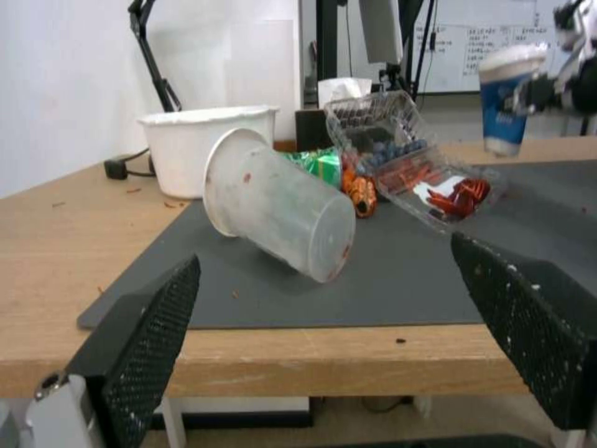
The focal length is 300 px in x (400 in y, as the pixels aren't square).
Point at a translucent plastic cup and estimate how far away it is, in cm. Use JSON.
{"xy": [262, 200], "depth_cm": 25.6}
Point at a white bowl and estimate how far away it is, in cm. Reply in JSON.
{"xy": [181, 137], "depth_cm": 41.8}
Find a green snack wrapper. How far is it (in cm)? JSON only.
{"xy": [322, 162], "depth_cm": 39.9}
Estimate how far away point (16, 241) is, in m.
0.36
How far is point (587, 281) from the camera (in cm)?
23.2
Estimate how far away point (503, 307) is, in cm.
8.8
